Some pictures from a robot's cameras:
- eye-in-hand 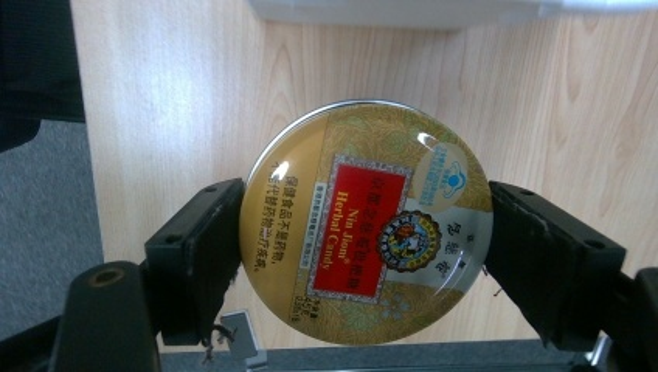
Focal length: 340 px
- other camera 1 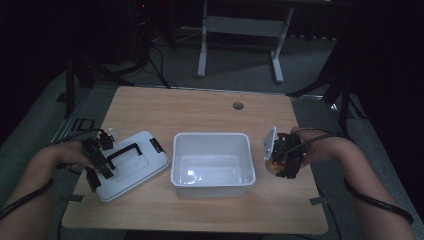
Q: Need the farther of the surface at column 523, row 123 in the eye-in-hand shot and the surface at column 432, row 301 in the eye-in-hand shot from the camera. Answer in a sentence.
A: Of the surface at column 523, row 123 in the eye-in-hand shot and the surface at column 432, row 301 in the eye-in-hand shot, the one sitting further away is the surface at column 523, row 123 in the eye-in-hand shot.
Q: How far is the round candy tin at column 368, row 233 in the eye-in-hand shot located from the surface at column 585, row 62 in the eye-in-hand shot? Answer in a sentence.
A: The real-world distance between the round candy tin at column 368, row 233 in the eye-in-hand shot and the surface at column 585, row 62 in the eye-in-hand shot is approximately 0.271 metres.
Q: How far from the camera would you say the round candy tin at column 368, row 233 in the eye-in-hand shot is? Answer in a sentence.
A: Looking through the camera, the round candy tin at column 368, row 233 in the eye-in-hand shot is about 0.084 metres away.
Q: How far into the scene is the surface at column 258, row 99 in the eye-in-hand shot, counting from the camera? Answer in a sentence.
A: The distance between the lens and the surface at column 258, row 99 in the eye-in-hand shot is 0.231 metres.
